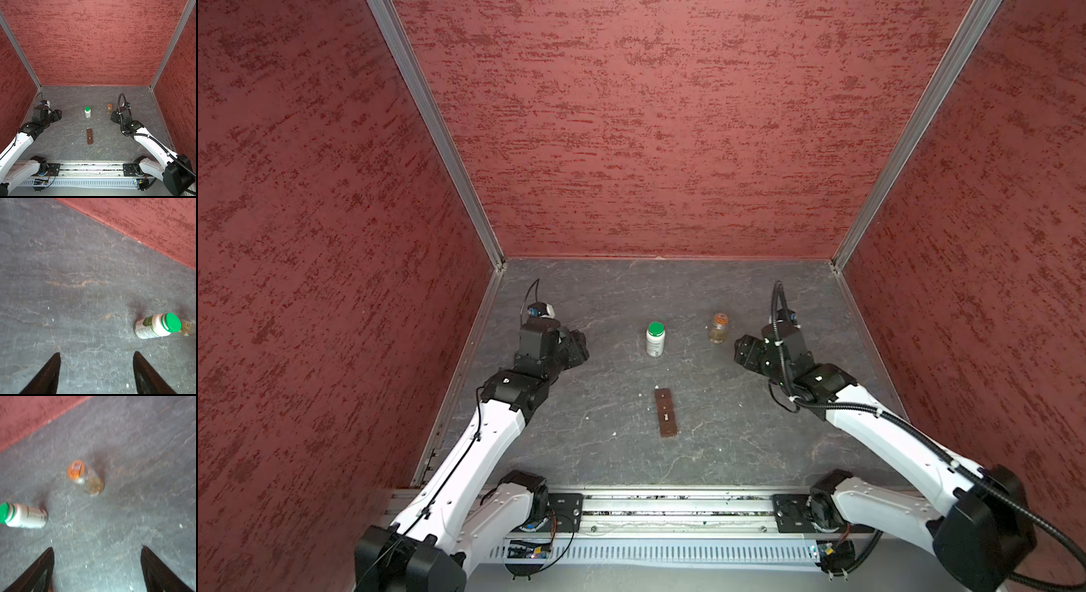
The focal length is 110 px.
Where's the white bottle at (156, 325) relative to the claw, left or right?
right
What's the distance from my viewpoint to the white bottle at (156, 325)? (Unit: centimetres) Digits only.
25.8
